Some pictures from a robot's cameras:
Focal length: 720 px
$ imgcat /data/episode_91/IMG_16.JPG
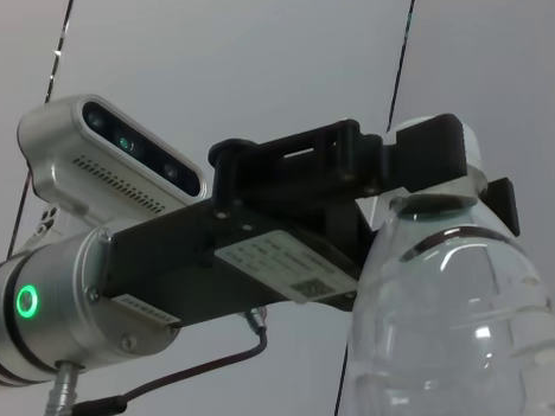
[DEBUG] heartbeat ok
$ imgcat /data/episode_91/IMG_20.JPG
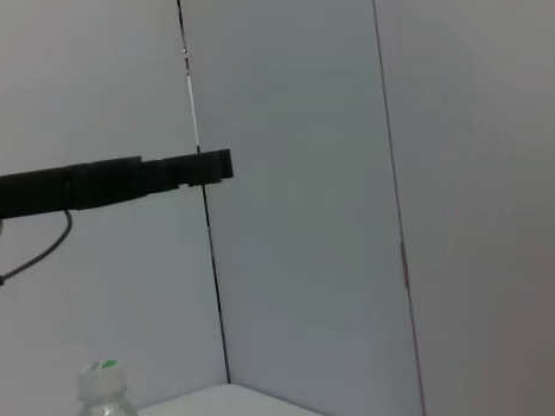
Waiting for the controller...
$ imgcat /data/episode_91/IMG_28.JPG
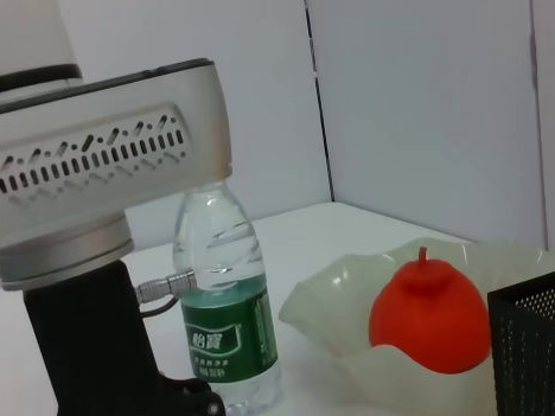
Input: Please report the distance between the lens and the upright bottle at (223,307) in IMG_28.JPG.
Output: The upright bottle at (223,307) in IMG_28.JPG appears at a camera distance of 0.464 m.
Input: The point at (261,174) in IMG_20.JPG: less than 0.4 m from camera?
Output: no
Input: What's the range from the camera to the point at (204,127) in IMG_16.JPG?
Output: The point at (204,127) in IMG_16.JPG is at a depth of 0.824 m.
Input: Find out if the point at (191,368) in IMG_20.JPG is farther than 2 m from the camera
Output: no
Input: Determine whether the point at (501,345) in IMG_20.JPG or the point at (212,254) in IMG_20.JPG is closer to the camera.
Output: Depth-wise, of the point at (501,345) in IMG_20.JPG and the point at (212,254) in IMG_20.JPG, the nearer is the point at (501,345) in IMG_20.JPG.
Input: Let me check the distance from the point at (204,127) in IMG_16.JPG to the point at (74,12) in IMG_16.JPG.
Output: The distance separating the point at (204,127) in IMG_16.JPG and the point at (74,12) in IMG_16.JPG is roughly 0.184 m.
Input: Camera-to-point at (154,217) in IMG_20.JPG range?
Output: The camera is separated from the point at (154,217) in IMG_20.JPG by 1.004 m.
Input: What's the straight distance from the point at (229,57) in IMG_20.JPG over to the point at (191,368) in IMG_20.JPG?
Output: Between the point at (229,57) in IMG_20.JPG and the point at (191,368) in IMG_20.JPG, the distance is 0.439 m.
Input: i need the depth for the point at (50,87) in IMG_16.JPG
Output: The distance between the lens and the point at (50,87) in IMG_16.JPG is 0.764 m.
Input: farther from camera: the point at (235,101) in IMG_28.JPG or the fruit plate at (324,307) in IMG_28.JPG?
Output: Between the point at (235,101) in IMG_28.JPG and the fruit plate at (324,307) in IMG_28.JPG, the object deeper in the scene is the point at (235,101) in IMG_28.JPG.
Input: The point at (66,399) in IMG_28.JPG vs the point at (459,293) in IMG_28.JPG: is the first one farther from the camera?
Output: no
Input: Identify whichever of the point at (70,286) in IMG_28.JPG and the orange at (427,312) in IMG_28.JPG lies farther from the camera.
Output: Of the point at (70,286) in IMG_28.JPG and the orange at (427,312) in IMG_28.JPG, the more distant from the viewpoint is the orange at (427,312) in IMG_28.JPG.
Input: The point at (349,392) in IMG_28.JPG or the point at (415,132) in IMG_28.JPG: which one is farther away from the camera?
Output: Looking at the point at (349,392) in IMG_28.JPG and the point at (415,132) in IMG_28.JPG, the one further back is the point at (415,132) in IMG_28.JPG.
